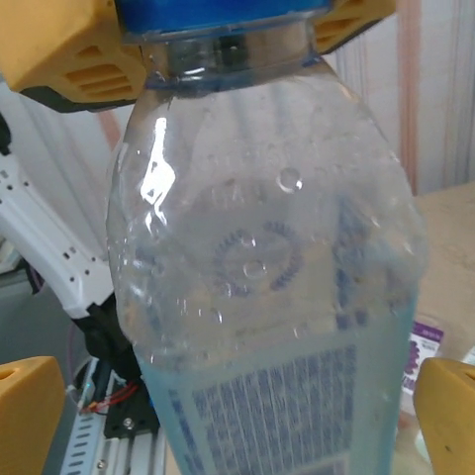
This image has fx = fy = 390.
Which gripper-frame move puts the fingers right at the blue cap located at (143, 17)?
1.3 cm left, 7.5 cm up and 1.0 cm back
